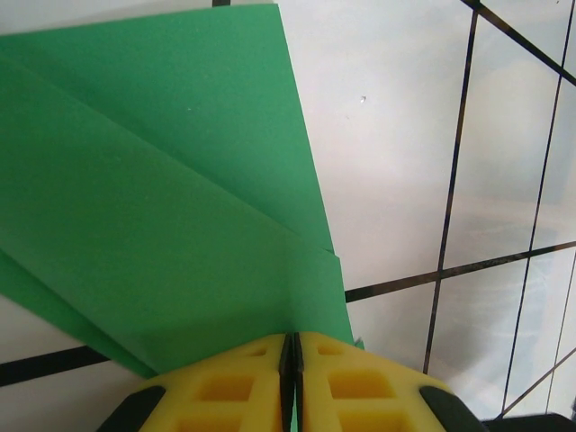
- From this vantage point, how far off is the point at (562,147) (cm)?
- The camera is 20.8 centimeters from the point at (562,147).
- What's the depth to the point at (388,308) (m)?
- Close to 0.121 meters.
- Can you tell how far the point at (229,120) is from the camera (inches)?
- About 2.9 inches.
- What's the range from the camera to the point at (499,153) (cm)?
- That's 15.7 centimeters.
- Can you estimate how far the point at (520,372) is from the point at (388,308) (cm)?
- approx 16.9 centimeters
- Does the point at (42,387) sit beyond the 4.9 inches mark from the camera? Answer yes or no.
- No.
